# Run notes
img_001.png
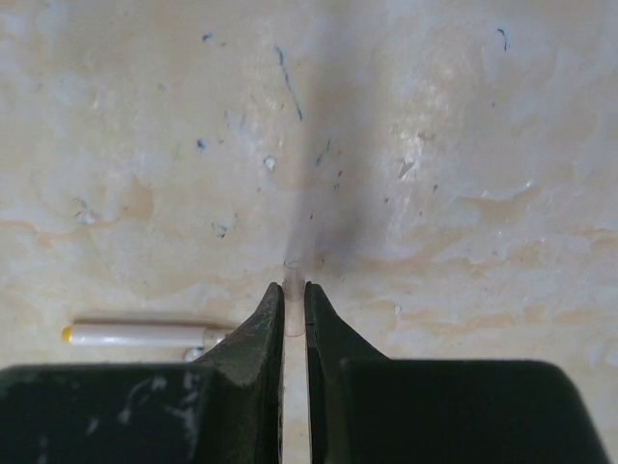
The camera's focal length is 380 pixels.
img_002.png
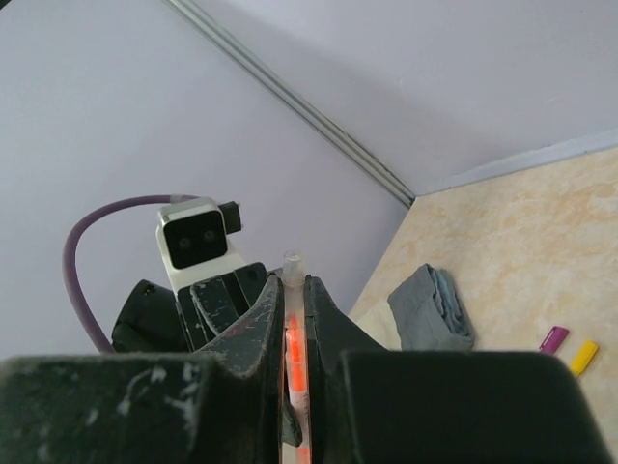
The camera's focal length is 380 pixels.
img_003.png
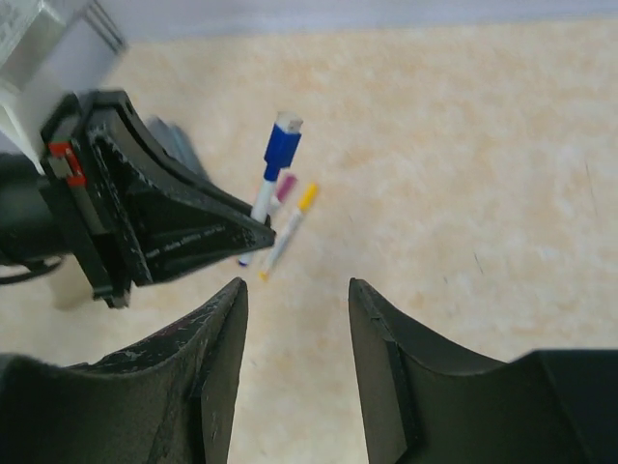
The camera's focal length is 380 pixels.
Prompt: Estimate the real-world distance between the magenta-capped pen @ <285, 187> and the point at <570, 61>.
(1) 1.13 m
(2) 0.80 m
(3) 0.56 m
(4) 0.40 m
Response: (4) 0.40 m

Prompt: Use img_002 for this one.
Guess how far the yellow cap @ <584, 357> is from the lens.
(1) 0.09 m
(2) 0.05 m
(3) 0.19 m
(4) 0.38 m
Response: (4) 0.38 m

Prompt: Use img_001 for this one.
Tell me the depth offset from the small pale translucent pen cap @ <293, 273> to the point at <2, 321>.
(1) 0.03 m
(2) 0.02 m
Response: (1) 0.03 m

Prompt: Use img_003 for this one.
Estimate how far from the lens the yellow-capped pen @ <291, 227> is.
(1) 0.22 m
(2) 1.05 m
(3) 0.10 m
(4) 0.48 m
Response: (4) 0.48 m

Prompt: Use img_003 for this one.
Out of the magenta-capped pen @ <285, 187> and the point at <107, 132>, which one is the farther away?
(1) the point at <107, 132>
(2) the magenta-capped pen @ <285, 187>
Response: (2) the magenta-capped pen @ <285, 187>

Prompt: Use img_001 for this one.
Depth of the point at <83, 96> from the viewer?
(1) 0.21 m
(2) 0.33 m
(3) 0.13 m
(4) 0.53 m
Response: (3) 0.13 m

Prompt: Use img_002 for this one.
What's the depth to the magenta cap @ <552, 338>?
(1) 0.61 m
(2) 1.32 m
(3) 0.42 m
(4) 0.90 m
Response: (3) 0.42 m

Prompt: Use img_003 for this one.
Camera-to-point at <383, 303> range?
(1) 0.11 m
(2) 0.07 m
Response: (1) 0.11 m

